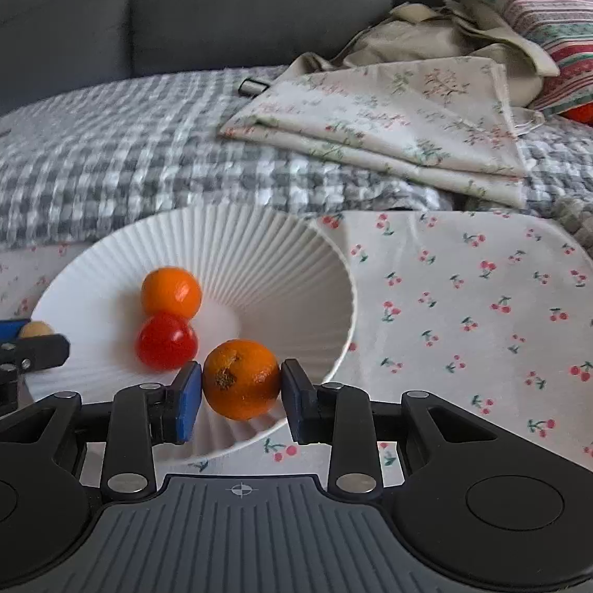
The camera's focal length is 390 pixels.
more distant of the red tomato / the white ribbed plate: the white ribbed plate
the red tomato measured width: 38 millimetres
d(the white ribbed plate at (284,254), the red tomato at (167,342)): 104 millimetres
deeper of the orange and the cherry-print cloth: the cherry-print cloth
